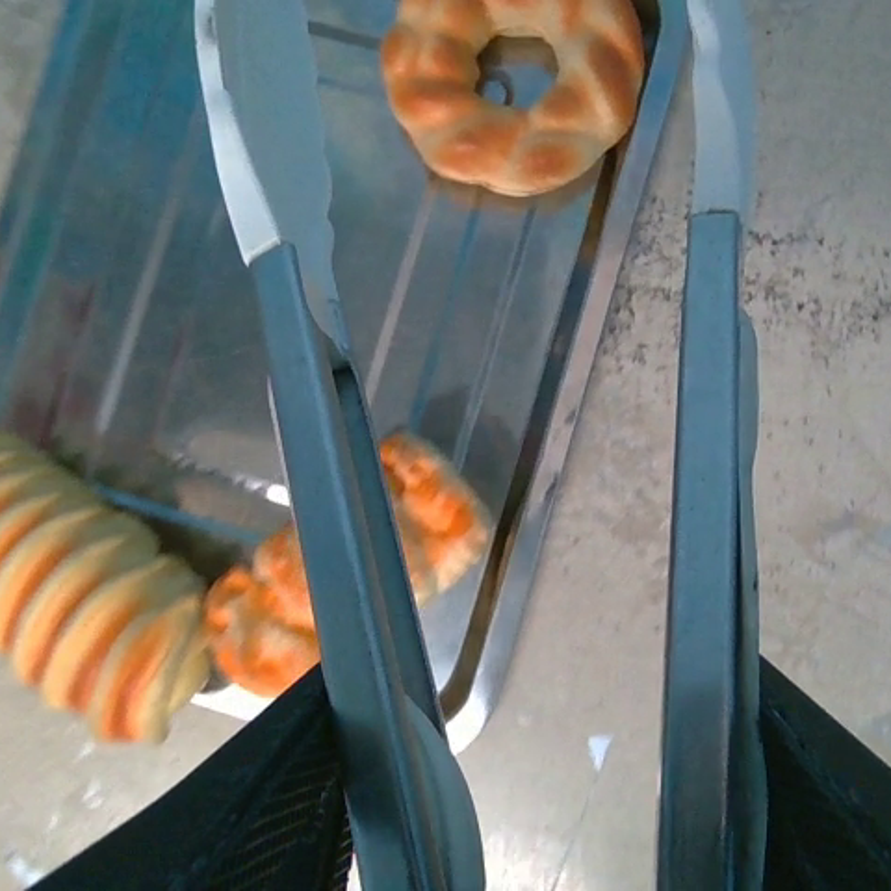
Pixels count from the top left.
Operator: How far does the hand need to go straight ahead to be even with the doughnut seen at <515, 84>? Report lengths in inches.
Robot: I'd say 10.9 in.
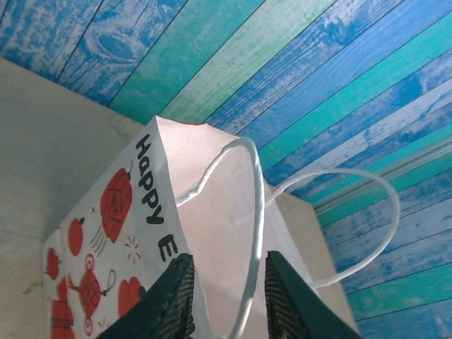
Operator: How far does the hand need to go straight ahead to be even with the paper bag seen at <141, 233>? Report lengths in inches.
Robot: I'd say 3.1 in.
